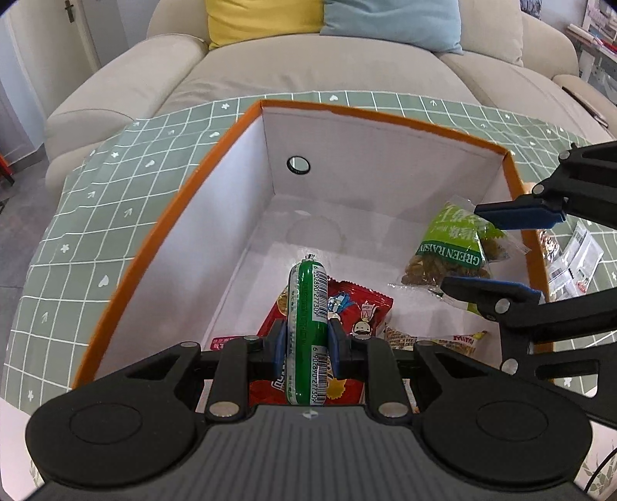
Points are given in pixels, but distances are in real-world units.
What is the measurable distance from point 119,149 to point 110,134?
12.1cm

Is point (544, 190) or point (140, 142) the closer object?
point (544, 190)

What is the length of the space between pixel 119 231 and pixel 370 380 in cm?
33.6

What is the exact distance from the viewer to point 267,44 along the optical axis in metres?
0.639

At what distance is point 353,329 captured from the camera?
197mm

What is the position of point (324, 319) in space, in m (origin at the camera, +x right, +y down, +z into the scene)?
(0.008, 0.032, 0.146)

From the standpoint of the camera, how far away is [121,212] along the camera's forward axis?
1.016 ft

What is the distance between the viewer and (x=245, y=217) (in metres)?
0.251

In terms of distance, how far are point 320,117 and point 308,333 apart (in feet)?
0.561

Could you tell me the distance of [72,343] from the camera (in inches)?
8.42

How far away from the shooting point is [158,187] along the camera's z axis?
1.082 feet

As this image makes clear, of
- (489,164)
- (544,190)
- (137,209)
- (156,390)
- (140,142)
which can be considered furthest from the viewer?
(140,142)

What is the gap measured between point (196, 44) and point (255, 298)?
0.942 meters

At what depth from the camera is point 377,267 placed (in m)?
0.256

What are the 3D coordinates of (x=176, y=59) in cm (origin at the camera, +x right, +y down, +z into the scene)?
(-37.8, -56.5, 61.1)

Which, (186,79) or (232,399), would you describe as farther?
(186,79)

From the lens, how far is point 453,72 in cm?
57.0

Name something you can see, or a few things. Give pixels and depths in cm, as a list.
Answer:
- beige sofa (316, 73): 49.4 cm
- orange-rimmed white box (386, 162): 23.4 cm
- red snack packet (359, 312): 20.7 cm
- green checked tablecloth (96, 216): 30.9 cm
- green sausage stick (307, 328): 14.1 cm
